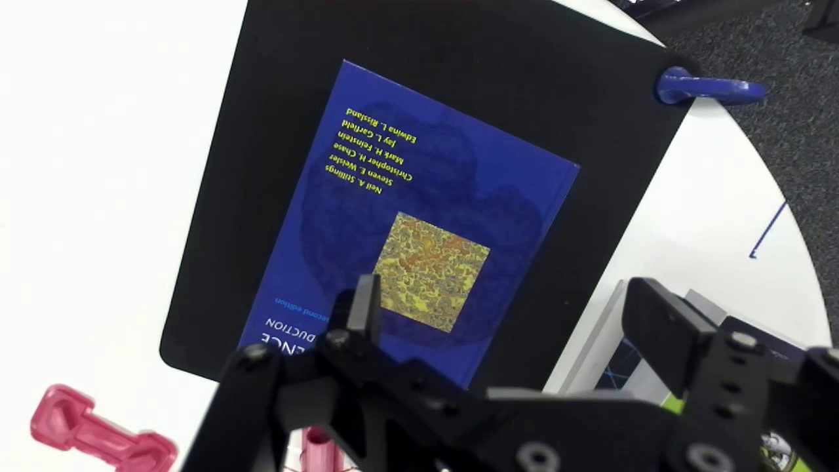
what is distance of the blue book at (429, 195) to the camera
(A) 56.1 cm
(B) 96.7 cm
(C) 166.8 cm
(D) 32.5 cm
D
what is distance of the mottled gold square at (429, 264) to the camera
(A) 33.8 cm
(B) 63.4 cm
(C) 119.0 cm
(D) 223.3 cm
A
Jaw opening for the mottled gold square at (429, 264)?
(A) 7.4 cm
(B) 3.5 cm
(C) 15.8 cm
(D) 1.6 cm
A
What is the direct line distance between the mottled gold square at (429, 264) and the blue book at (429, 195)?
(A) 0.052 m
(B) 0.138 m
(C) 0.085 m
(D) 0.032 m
A
